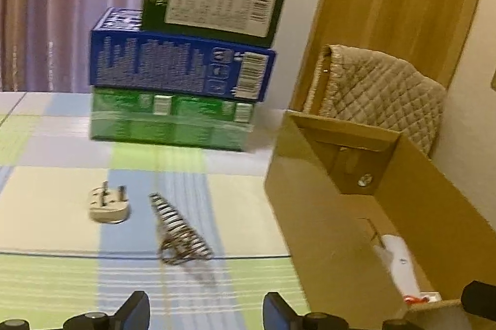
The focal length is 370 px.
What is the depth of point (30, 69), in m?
1.346
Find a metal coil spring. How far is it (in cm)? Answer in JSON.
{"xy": [180, 234], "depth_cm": 39.0}
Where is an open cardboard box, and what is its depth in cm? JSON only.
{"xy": [458, 222], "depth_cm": 40.2}
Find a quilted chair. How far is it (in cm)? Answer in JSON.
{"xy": [380, 94], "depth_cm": 78.4}
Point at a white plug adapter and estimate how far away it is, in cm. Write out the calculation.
Pixel: (110, 204)
Endpoints: (89, 202), (129, 202)
Span in the image = 129 − 89 = 40 px
Real span ≈ 4.9 cm
Depth = focal length × real span ÷ span in the image = 370 × 4.9 ÷ 40 = 45.3 cm
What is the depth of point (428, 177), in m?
0.463
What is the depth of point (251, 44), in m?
0.514
